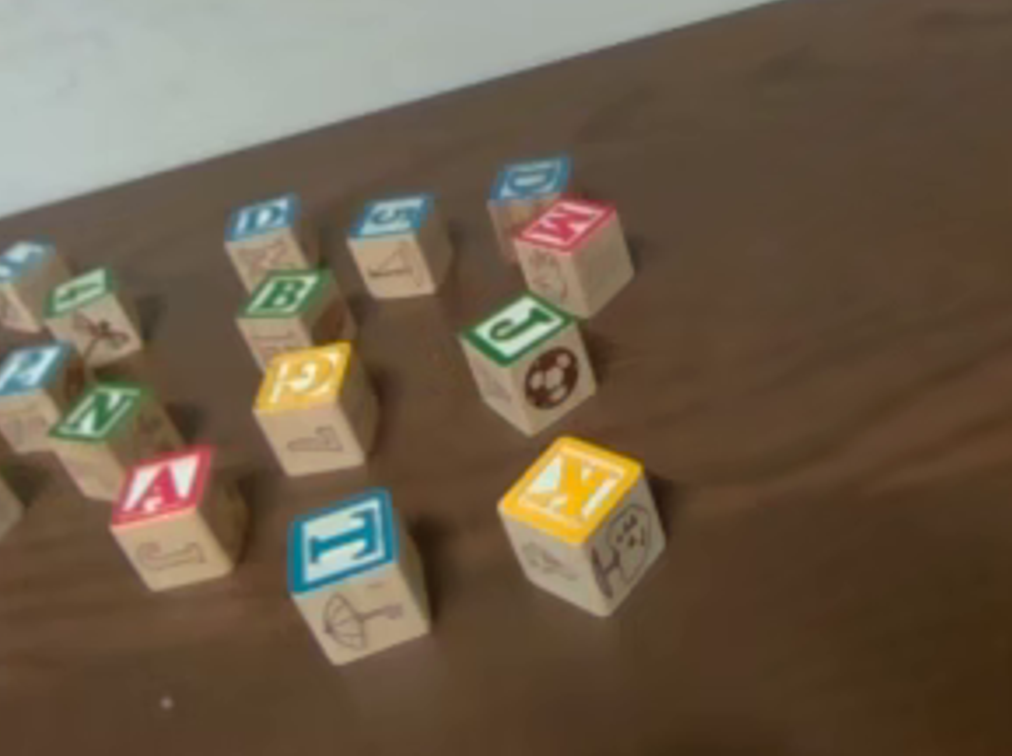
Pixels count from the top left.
Question: What's the depth to the block at column 583, row 523?
Answer: approx. 291 millimetres

Question: Any idea how wide the block at column 583, row 523 is?
Answer: approx. 42 millimetres

